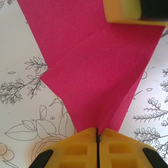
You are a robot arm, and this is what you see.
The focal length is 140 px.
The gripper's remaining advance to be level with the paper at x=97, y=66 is 2.4 cm.
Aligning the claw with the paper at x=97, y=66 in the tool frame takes 0.0 cm left and 4.1 cm up.
